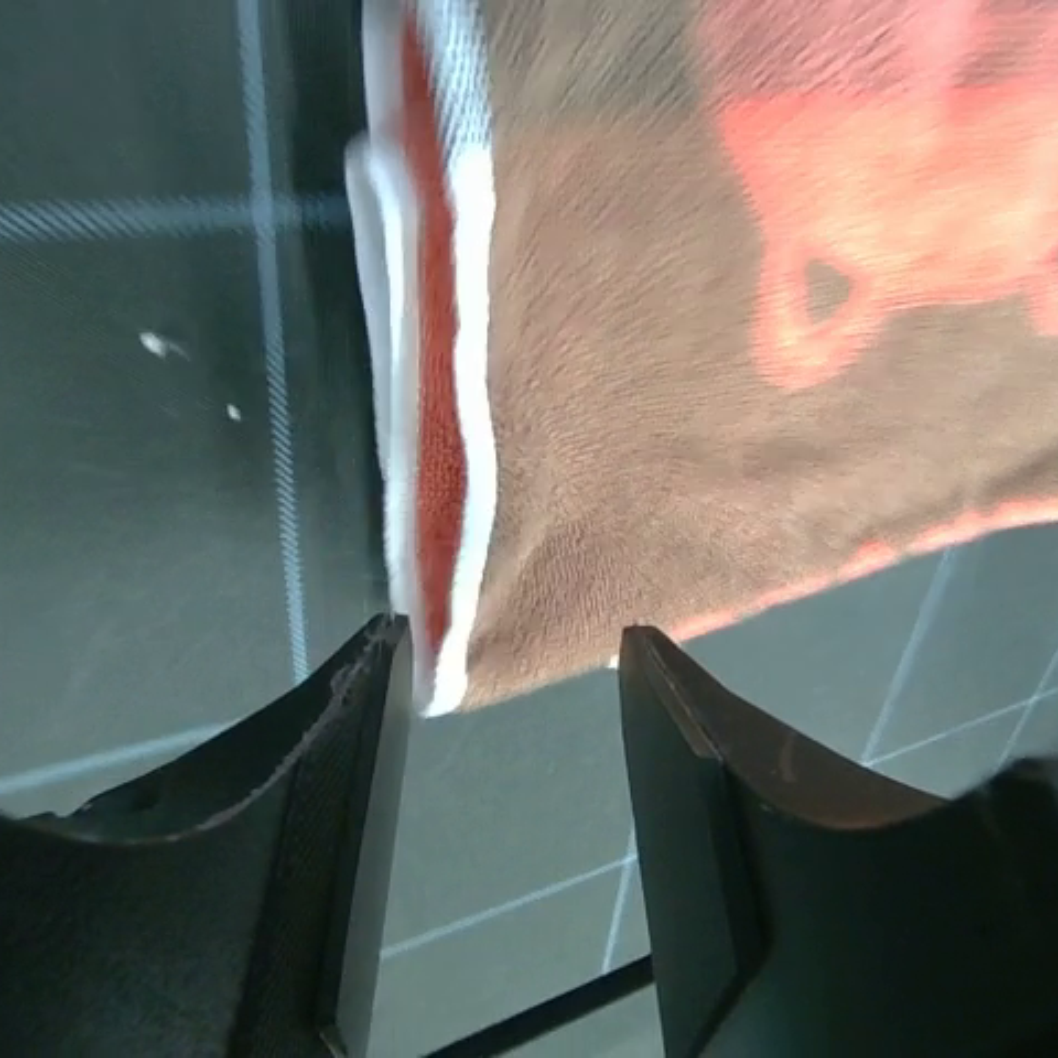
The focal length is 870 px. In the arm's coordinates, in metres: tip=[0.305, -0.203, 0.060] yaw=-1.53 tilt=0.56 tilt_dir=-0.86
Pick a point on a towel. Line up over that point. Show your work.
Towel: pixel (792, 296)
Going straight down, the gripper lands at: (457, 566)
Offset right in the image ≈ 0.082 m
Offset up in the image ≈ 0.041 m
Image right, in the arm's axes = (cos(yaw), sin(yaw)) = (cos(-1.53), sin(-1.53)) = (0.041, -0.999)
Image up, in the arm's axes = (-sin(yaw), cos(yaw)) = (0.999, 0.041)
Move = offset right × image right + offset up × image up = 0.082 × (0.041, -0.999) + 0.041 × (0.999, 0.041) = (0.044, -0.080) m
Goal = tip + move = (0.305, -0.203) + (0.044, -0.080) = (0.349, -0.283) m
Distance to move = √(0.044² + (-0.080)²) = 0.091 m
Already lined up (within 0.02 m)? 0.091 ≥ 0.02, so no
